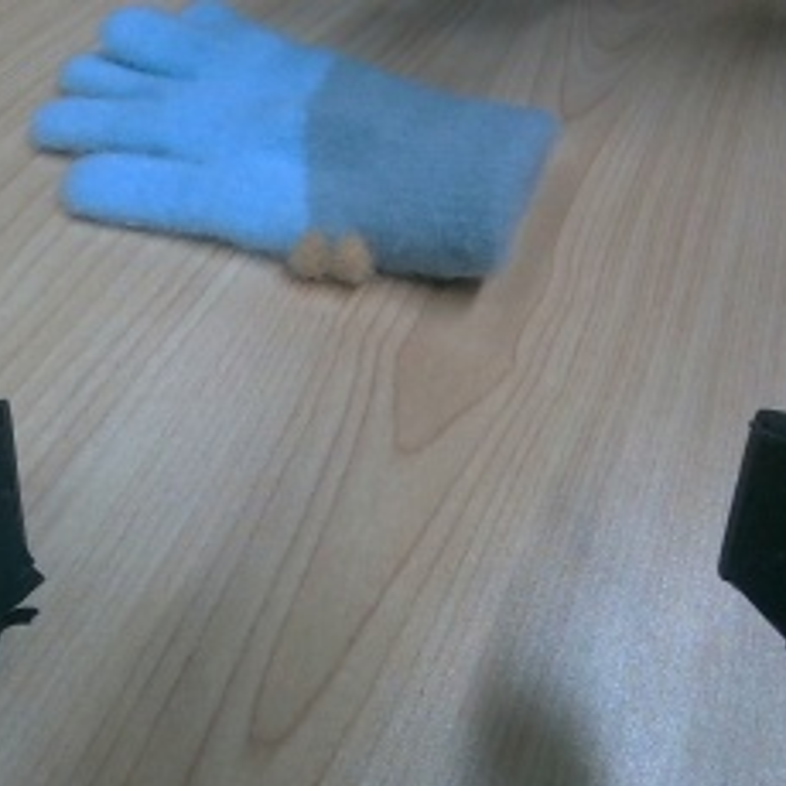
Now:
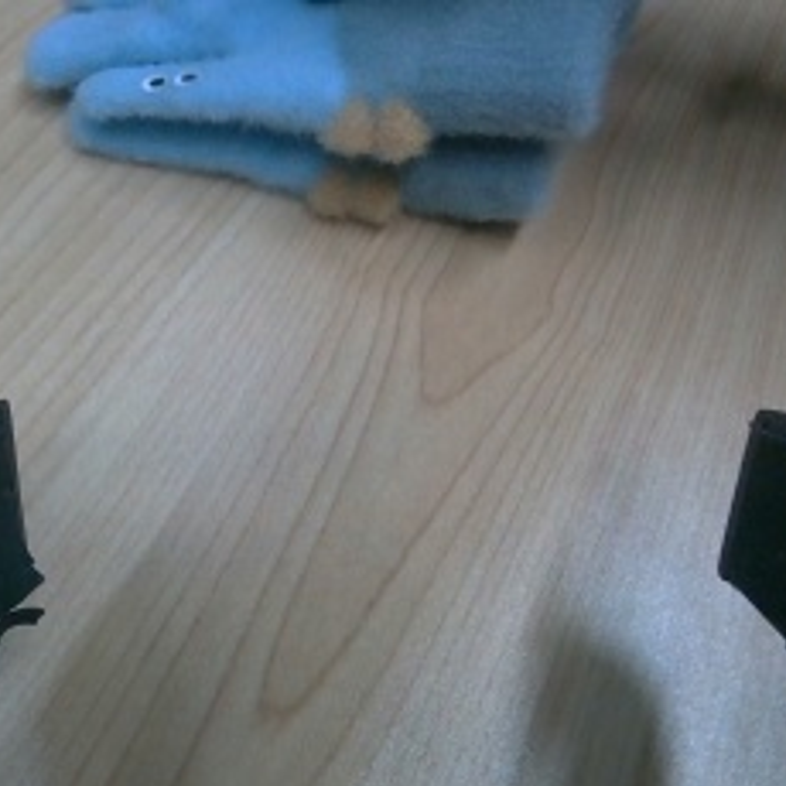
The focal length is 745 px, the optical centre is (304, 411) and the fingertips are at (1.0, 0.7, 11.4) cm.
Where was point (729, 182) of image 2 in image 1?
[675, 244]
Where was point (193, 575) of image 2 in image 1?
[185, 616]
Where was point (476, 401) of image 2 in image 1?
[446, 450]
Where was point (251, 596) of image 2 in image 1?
[240, 635]
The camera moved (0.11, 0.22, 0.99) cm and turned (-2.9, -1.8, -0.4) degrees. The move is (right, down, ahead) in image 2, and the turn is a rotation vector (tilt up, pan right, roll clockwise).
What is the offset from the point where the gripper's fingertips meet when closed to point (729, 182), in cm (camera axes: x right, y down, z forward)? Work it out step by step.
Match in image 1: (675, 244)
Lens distortion: small
Without the rotation = (675, 244) rotated by (2.9, 1.8, 0.4) degrees = (711, 204)
Parallax in y = 204 - 182 = 22 px
Pixels from centre = 204 - 411 = -207 px
Depth = (focal length × move down - pixels from centre × move ahead) / parallax = (745 × 0.22 - (-207) × 0.99) / 22 = (163.9 - (-204.93)) / 22 = 368.83 / 22 = 16.8 cm
Right of the camera = (x - centre x) × depth / focal length = (729 - 304) × 16.8 / 745 = 9.6 cm
Down from the camera = (y - centre y) × depth / focal length = (182 - 411) × 16.8 / 745 = -5.2 cm
Offset = (right, down, depth) - fingertips = (9.6, -5.2, 16.8) - (1.0, 0.7, 11.4) = (8.6, -5.9, 5.4) cm
Between the fingers? no
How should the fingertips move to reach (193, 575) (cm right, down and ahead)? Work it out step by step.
Match in image 1: (185, 616)
Lens distortion: small
Without the rotation = (185, 616) rotated by (2.9, 1.8, 0.4) degrees = (209, 574)
Parallax in x = 209 - 193 = 16 px
Pixels from centre = 209 - 304 = -95 px
Depth = (focal length × move right - pixels from centre × move ahead) / parallax = (745 × 0.11 - (-95) × 0.99) / 16 = (81.95 - (-94.05)) / 16 = 176 / 16 = 11.0 cm
Right of the camera = (x - centre x) × depth / focal length = (193 - 304) × 11.0 / 745 = -1.6 cm
Down from the camera = (y - centre y) × depth / focal length = (575 - 411) × 11.0 / 745 = 2.4 cm
Offset = (right, down, depth) - fingertips = (-1.6, 2.4, 11.0) - (1.0, 0.7, 11.4) = (-2.6, 1.7, -0.4) cm
Between the fingers? maybe
